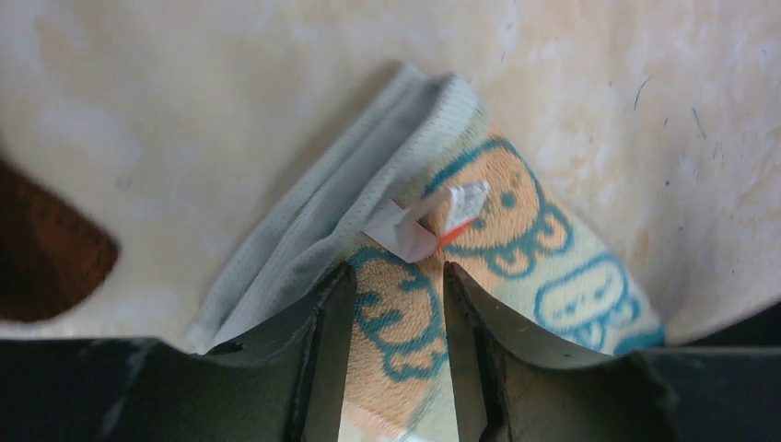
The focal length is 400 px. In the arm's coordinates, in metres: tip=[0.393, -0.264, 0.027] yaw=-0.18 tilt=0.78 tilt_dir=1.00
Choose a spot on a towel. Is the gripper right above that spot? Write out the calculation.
Towel: at (532, 253)
Where the gripper would land: (394, 270)
Gap right in the picture ~ 0.067 m
Gap up in the picture ~ 0.000 m
Picture right, in the arm's axes = (cos(yaw), sin(yaw)) = (cos(-0.18), sin(-0.18)) = (0.984, -0.179)
Picture up, in the arm's axes = (-sin(yaw), cos(yaw)) = (0.179, 0.984)
Move = gap right * picture right + gap up * picture up = 0.067 * (0.984, -0.179) + 0.000 * (0.179, 0.984) = (0.066, -0.012) m
Target = tip + move = (0.393, -0.264) + (0.066, -0.012) = (0.459, -0.276) m
Distance to move = sqrt(0.066**2 + (-0.012)**2) = 0.067 m
Lined up (within 0.02 m)? 0.067 >= 0.02, so no
